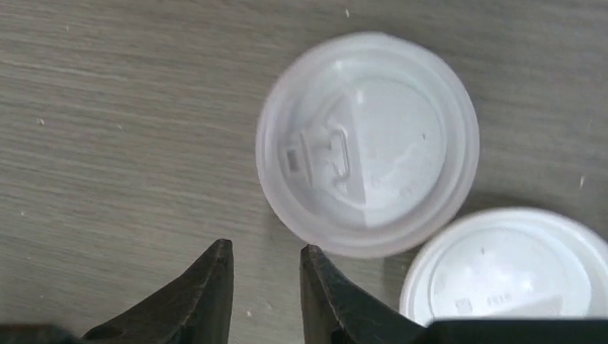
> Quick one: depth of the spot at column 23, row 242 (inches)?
approximately 9.1 inches
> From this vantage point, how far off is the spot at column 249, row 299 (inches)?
approximately 8.7 inches
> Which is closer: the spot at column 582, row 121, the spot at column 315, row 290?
the spot at column 315, row 290
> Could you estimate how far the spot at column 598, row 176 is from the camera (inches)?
approximately 7.7 inches
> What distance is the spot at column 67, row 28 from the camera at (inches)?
approximately 8.4 inches
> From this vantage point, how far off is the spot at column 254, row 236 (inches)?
approximately 8.5 inches
